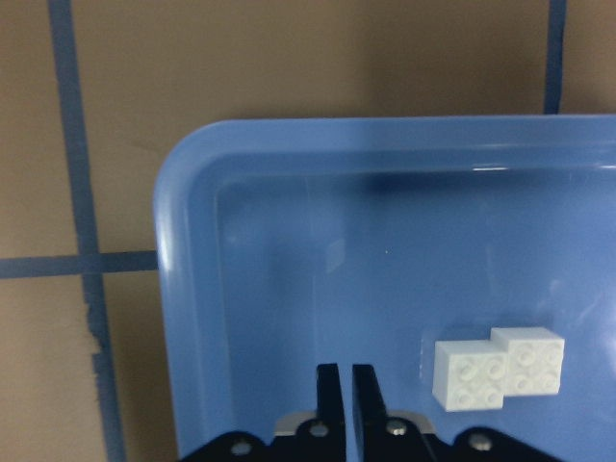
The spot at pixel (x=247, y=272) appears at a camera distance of 219 mm.
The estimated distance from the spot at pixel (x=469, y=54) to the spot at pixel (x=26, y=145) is 218 mm.
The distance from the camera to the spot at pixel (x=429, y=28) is 218 mm.
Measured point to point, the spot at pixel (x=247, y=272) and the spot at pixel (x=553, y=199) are 158 mm apart.
